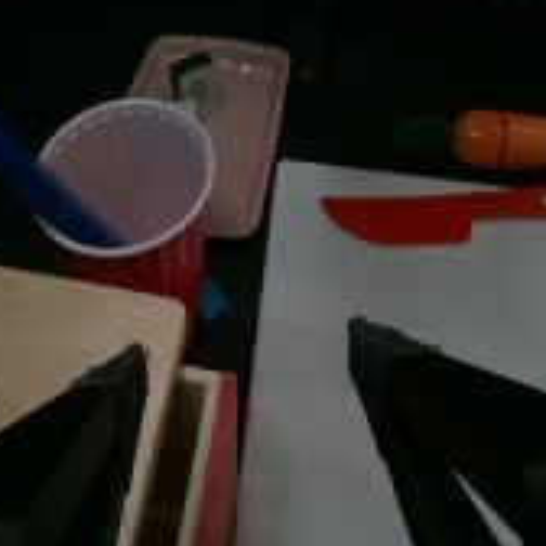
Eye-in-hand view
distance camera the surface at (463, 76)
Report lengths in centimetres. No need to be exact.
about 46cm
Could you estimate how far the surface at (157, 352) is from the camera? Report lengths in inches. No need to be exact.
about 7in
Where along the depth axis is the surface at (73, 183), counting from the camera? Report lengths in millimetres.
about 264mm
